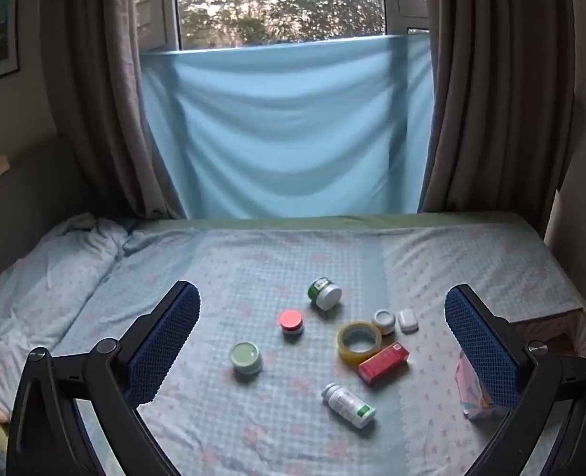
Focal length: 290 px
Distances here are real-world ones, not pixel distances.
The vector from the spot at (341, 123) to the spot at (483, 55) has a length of 23.4 inches.
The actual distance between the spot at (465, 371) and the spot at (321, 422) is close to 11.7 inches.
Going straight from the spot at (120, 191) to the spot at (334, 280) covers 40.0 inches.
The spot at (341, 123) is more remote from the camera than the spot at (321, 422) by 22.3 inches.
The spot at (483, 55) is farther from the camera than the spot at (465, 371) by 6.2 inches.
